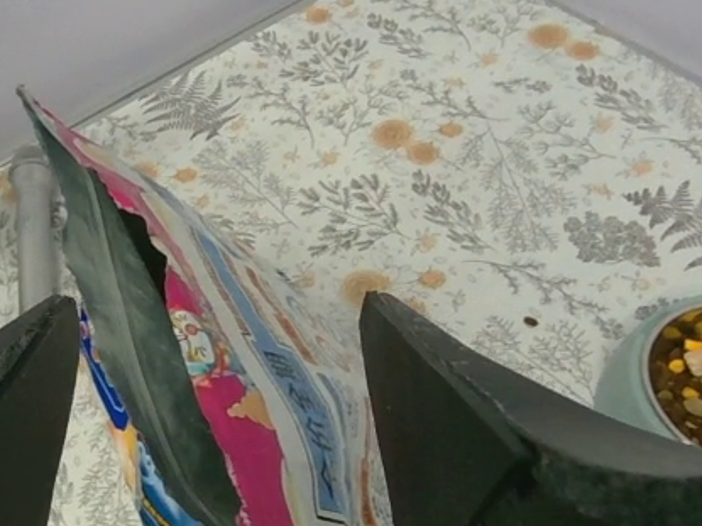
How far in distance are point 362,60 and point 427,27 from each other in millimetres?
83

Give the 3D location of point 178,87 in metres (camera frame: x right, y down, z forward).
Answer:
(-0.200, -0.204, 0.818)

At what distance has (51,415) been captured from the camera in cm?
12.0

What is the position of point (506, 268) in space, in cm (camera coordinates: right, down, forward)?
(12.3, 0.3, 63.0)

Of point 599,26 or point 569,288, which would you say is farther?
point 599,26

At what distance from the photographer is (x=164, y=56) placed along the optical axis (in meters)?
0.886

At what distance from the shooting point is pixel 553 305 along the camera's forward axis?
1.982 feet

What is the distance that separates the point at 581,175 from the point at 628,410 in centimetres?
23.9

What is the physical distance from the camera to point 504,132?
71.6 centimetres

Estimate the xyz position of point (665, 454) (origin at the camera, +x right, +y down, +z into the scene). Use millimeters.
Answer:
(29, 18, 77)

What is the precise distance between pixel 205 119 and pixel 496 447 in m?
0.741

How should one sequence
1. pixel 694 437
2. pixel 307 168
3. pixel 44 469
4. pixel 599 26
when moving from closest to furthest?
pixel 44 469
pixel 694 437
pixel 307 168
pixel 599 26

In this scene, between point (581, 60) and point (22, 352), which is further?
point (581, 60)

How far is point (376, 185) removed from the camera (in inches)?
27.38

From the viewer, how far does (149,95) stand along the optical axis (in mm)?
817

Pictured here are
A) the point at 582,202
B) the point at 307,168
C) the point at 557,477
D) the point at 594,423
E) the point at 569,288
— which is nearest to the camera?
the point at 557,477

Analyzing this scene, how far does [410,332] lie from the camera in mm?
121

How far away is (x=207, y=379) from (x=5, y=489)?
0.155 meters

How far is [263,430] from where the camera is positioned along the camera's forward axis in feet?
0.842

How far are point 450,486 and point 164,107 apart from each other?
2.507 feet

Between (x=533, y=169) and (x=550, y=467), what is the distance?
639 millimetres

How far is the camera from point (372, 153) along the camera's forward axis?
0.721m
